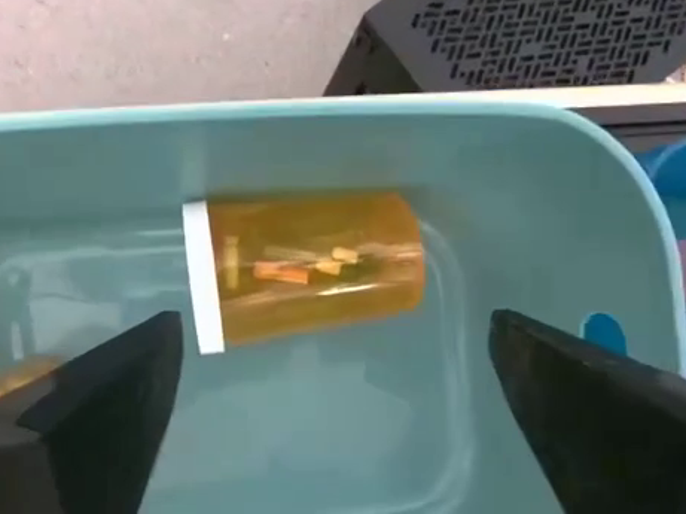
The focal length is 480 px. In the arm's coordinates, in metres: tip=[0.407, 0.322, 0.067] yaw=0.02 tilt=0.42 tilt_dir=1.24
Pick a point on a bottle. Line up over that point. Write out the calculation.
Bottle: at (307, 261)
Going straight down, the gripper lands at: (311, 319)
Gap right in the picture ≈ -0.002 m
Gap up in the picture ≈ 0.017 m
Picture right, in the arm's axes = (cos(yaw), sin(yaw)) = (cos(0.02), sin(0.02)) = (1.000, 0.020)
Picture up, in the arm's axes = (-sin(yaw), cos(yaw)) = (-0.020, 1.000)
Move = gap right × picture right + gap up × picture up = -0.002 × (1.000, 0.020) + 0.017 × (-0.020, 1.000) = (-0.002, 0.017) m
Goal = tip + move = (0.407, 0.322) + (-0.002, 0.017) = (0.405, 0.339) m
Distance to move = √((-0.002)² + 0.017²) = 0.017 m
Lined up before moving (within 0.02 m)? 0.017 < 0.02, so yes
